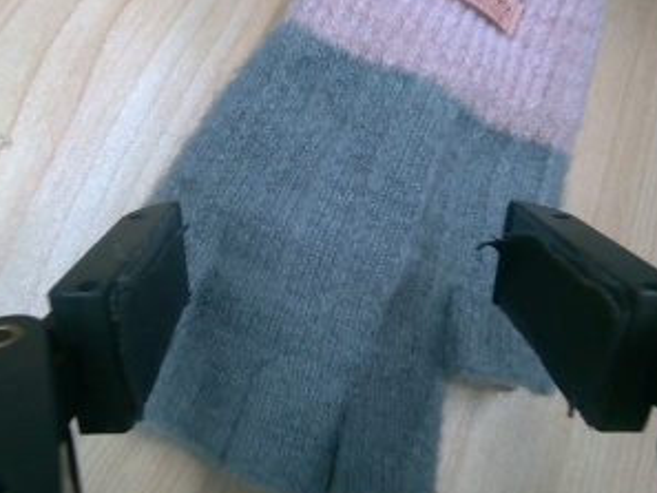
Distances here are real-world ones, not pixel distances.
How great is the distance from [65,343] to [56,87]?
0.10 metres

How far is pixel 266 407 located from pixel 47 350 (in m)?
0.05

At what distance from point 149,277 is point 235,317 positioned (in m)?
0.03

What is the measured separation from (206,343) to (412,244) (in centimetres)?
5.7

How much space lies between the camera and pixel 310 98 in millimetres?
138

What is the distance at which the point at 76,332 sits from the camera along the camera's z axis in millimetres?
67

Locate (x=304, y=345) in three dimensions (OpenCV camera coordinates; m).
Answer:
(-0.006, 0.022, 0.109)

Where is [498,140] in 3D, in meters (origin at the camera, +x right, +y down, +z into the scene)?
(0.052, -0.033, 0.149)

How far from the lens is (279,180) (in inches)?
4.82

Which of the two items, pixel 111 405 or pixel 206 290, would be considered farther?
pixel 206 290

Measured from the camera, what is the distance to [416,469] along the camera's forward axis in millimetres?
106

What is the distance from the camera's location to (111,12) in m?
0.15

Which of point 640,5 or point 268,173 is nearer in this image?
point 268,173

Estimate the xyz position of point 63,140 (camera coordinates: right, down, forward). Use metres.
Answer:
(-0.076, -0.030, 0.134)

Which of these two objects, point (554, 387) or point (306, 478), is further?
point (554, 387)

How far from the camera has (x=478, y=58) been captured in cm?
15.6

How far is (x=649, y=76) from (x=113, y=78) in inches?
7.23

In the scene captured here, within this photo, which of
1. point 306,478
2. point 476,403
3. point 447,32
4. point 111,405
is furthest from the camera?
point 447,32

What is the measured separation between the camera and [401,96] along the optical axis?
0.15m

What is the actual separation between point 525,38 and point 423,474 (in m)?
0.14

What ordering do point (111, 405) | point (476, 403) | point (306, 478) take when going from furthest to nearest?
1. point (476, 403)
2. point (306, 478)
3. point (111, 405)

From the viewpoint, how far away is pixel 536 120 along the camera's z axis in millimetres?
155

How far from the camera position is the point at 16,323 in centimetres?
6.7
